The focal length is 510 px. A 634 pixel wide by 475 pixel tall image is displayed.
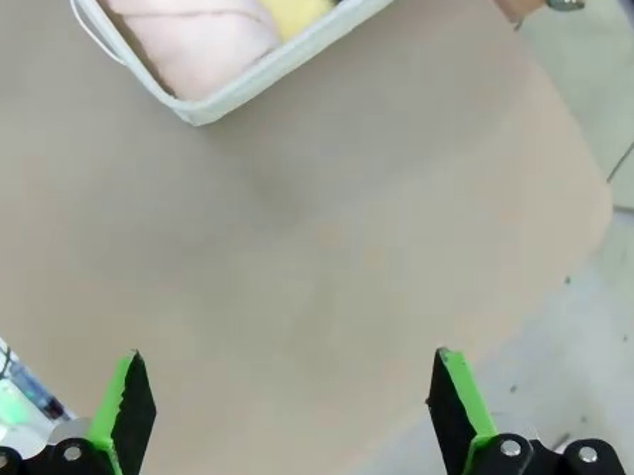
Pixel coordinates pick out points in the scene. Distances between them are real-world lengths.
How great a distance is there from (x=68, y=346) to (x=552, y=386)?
1698mm

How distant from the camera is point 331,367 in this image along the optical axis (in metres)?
0.499

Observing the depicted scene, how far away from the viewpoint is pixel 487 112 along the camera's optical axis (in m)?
0.487

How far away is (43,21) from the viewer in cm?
39.3

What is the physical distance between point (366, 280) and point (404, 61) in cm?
21.1

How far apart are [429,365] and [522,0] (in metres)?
0.413

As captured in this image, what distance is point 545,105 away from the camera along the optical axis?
0.499 metres

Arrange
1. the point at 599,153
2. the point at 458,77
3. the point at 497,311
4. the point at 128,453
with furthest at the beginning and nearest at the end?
the point at 599,153, the point at 497,311, the point at 458,77, the point at 128,453

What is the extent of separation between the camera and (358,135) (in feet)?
1.527

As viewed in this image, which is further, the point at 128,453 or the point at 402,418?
the point at 402,418

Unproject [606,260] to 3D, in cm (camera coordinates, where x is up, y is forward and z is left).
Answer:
(-9.1, 164.3, -103.3)

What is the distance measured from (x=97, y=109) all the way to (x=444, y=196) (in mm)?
335

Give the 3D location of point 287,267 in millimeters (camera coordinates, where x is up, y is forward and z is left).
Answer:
(-28, 474, 27)

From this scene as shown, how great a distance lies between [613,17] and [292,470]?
69.32 inches

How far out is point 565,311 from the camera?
5.367ft

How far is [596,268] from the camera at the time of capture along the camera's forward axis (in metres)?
1.637

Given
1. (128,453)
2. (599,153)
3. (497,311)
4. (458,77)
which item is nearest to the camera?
(128,453)

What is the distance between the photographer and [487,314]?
0.523 metres

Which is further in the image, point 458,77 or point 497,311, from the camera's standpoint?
point 497,311

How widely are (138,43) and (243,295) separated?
241 mm

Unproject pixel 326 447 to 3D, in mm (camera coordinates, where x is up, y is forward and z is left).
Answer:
(-222, 515, -12)

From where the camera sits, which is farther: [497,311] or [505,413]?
[505,413]

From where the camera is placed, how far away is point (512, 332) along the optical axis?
1.755ft
